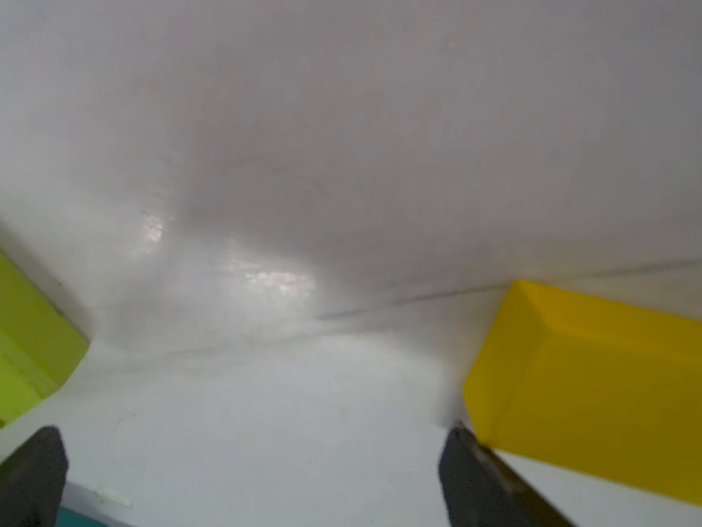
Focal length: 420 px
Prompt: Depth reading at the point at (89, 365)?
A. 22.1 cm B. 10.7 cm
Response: B

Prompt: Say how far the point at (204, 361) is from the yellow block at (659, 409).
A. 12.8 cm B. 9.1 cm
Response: B

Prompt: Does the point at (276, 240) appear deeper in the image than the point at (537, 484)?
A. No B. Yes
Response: A

